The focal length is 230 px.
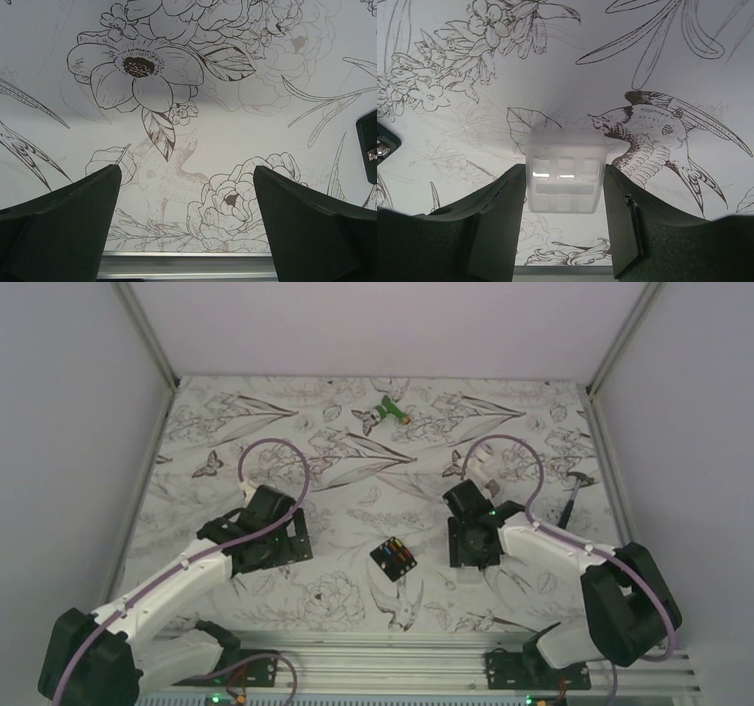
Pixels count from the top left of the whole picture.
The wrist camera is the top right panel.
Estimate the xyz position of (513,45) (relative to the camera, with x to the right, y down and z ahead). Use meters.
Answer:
(-0.029, -0.052, 0.123)

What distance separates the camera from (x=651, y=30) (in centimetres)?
12.1

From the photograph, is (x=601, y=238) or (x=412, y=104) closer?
(x=412, y=104)

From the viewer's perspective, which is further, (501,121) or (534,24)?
(501,121)

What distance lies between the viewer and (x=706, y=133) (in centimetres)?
15.6

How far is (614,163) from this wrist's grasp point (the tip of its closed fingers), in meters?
0.044

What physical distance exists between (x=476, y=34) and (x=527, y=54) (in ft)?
0.092

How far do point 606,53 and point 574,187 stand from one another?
8.3cm

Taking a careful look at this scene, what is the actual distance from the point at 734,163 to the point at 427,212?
0.803 ft

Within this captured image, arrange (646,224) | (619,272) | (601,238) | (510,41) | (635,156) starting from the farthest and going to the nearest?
(601,238), (635,156), (510,41), (619,272), (646,224)

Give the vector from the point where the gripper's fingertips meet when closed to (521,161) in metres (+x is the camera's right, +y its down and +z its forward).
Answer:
(-0.027, -0.005, 0.015)

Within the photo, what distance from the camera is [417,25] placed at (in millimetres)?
117

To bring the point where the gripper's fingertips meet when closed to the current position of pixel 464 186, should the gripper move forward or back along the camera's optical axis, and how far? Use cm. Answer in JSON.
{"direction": "forward", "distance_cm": 2.6}

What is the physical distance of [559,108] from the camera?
5.65 inches

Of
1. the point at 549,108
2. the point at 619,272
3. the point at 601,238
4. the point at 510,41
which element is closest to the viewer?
the point at 619,272

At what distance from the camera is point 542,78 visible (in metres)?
0.133

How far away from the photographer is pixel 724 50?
127 millimetres

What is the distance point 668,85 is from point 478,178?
144mm

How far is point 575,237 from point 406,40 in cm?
19.1

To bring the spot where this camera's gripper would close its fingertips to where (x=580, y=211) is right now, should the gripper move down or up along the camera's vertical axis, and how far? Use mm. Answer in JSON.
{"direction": "down", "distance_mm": 29}

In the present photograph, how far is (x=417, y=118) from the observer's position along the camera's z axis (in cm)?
14.4

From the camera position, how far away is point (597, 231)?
0.681 ft

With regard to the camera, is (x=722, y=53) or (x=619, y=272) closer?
(x=619, y=272)

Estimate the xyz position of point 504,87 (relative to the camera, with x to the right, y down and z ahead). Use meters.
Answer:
(-0.037, -0.032, 0.136)

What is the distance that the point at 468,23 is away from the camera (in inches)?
4.61

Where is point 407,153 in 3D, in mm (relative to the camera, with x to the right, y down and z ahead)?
(-110, 7, 158)
